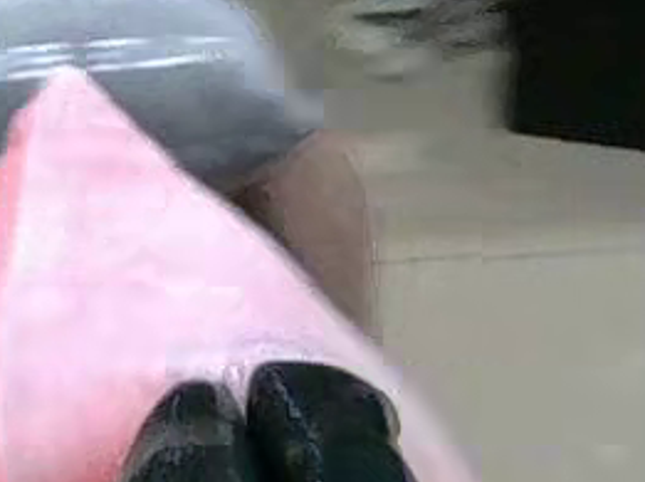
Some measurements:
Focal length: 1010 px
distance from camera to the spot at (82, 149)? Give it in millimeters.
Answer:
About 233 mm from the camera.
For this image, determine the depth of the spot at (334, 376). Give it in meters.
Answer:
Estimated at 0.088 m.
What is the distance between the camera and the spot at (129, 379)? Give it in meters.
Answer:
Depth: 0.129 m.
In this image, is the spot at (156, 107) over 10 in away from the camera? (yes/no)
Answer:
yes
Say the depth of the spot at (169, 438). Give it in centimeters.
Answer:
Maybe 7.8 cm.
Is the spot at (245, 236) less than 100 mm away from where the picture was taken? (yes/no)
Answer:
no
